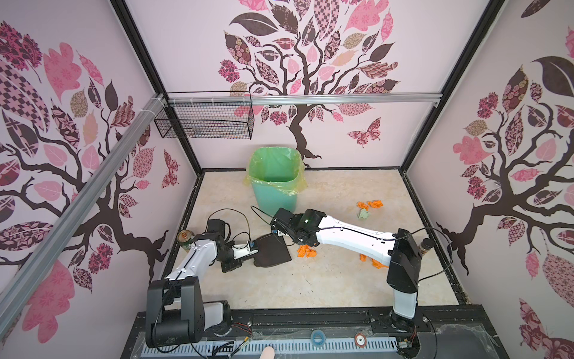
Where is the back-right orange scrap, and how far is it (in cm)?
(377, 203), 107.8 cm
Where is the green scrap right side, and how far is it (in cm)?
(363, 214), 103.0 cm
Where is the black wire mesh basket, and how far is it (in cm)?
(231, 120), 81.4 cm
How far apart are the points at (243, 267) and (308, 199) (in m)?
0.45
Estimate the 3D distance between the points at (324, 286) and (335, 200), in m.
0.42
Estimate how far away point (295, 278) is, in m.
0.86
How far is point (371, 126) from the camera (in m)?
1.09
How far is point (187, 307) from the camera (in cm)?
41.9
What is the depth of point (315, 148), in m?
1.20
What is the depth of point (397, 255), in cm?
45.4
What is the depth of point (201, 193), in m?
1.14
